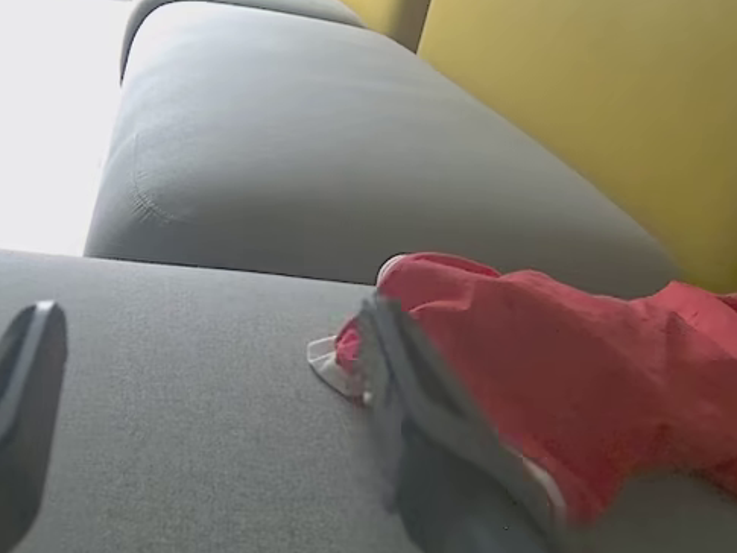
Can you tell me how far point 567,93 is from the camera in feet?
3.622

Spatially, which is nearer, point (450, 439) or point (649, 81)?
point (450, 439)

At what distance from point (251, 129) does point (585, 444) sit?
0.545m

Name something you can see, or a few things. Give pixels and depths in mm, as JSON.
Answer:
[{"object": "garment", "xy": [680, 394], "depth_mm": 341}]

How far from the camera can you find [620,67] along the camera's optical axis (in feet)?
3.280

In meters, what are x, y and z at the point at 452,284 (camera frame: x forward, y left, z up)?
(0.355, -0.037, -0.004)

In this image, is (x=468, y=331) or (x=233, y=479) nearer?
(x=233, y=479)

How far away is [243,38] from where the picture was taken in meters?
1.200

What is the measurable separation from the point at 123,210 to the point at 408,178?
275mm

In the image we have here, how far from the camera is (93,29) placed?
268.6 centimetres

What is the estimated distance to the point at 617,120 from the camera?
0.992 metres

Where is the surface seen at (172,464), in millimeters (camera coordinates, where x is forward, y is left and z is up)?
(292, 78, -76)

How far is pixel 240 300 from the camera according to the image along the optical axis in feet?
1.427

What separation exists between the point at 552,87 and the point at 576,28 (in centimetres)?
8.6

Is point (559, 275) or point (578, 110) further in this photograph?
point (578, 110)

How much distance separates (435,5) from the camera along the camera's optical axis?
1635 mm

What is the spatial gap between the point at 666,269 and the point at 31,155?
1.274 metres

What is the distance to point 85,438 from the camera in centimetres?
29.1
